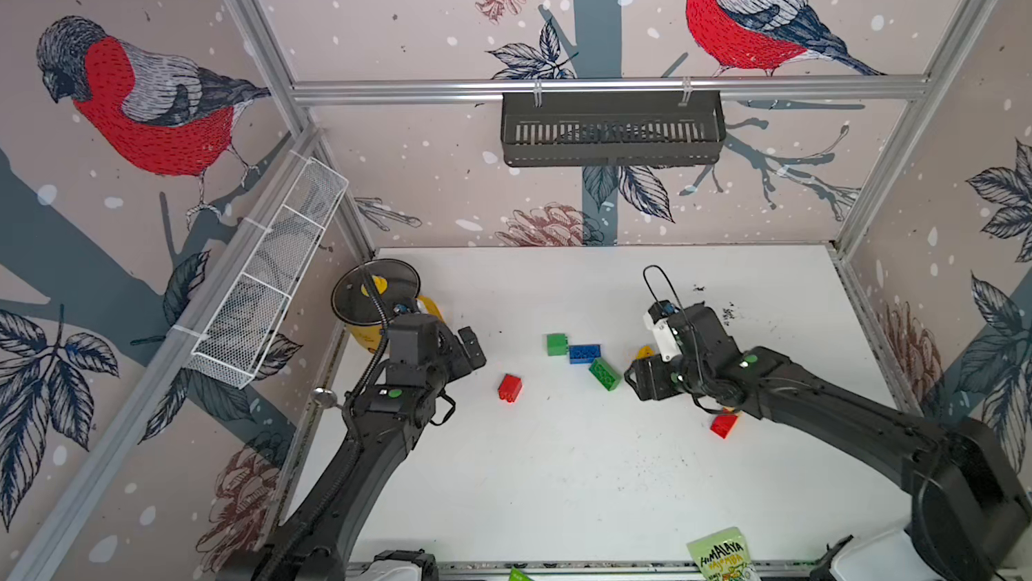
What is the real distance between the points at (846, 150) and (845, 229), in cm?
22.8
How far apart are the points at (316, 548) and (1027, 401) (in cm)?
93.4
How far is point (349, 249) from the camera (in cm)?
123.0
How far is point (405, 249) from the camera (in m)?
1.27
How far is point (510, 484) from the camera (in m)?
0.87
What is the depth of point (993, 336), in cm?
79.3
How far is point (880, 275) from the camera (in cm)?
111.9
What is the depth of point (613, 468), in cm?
88.7
